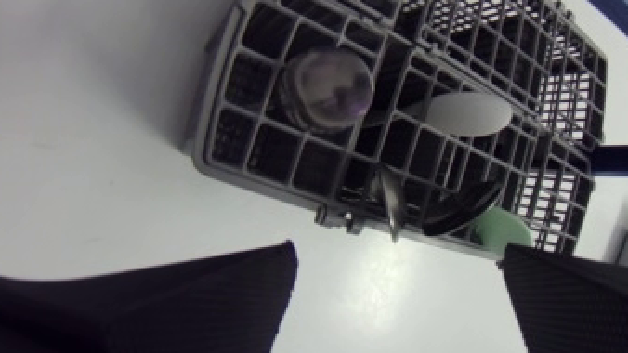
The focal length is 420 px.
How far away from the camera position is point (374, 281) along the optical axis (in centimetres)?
30.2

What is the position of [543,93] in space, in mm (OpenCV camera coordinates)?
(118, -43, 192)

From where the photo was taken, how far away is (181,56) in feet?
0.787

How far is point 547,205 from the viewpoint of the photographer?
0.659 feet

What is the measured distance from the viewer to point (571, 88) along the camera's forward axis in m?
0.204

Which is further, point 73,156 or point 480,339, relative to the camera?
point 480,339

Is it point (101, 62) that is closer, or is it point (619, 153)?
point (619, 153)

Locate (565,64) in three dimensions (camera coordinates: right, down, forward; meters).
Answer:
(0.139, -0.063, 0.199)

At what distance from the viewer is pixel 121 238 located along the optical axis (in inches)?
9.21

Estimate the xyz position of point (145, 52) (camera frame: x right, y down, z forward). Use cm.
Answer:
(-10.3, -7.0, 23.2)

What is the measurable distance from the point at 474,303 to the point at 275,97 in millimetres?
289

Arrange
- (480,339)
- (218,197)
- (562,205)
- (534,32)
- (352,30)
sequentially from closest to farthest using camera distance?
(352,30) < (534,32) < (562,205) < (218,197) < (480,339)

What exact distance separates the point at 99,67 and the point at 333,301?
0.217 meters

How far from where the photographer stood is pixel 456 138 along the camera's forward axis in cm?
17.2

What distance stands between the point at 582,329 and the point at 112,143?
24.1 cm

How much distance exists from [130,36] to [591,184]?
0.293 metres

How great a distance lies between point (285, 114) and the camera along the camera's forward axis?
0.144 meters

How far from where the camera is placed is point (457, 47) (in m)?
0.167

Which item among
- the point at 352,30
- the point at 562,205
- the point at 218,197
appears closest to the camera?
the point at 352,30

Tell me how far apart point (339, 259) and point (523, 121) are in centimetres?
15.8

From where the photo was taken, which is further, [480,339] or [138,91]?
[480,339]

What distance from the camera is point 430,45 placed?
0.161m

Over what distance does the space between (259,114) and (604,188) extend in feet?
1.526
